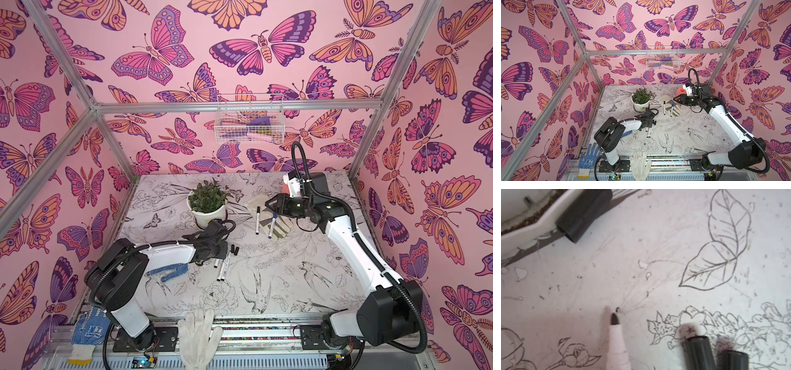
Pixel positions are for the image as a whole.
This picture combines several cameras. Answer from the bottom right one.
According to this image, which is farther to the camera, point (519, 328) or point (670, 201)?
point (670, 201)

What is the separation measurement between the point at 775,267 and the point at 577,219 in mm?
125

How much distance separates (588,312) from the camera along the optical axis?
3.67 inches

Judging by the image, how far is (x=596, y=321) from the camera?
93mm

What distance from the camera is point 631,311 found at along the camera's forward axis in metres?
0.10

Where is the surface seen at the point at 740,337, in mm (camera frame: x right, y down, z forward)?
(58, 34, 111)

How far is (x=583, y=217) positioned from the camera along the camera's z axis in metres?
0.09

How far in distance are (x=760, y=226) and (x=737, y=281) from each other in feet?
0.12

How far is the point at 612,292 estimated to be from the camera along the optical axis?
3.85 inches

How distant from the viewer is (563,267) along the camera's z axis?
94 mm

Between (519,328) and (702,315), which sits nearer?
(519,328)

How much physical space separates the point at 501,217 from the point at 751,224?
147 mm

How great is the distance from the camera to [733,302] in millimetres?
113

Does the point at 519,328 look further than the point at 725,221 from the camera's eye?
No

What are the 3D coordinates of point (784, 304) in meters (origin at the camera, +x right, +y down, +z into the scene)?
(0.087, 0.016, 0.121)

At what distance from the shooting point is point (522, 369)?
0.08m

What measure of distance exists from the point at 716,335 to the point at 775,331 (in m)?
0.04
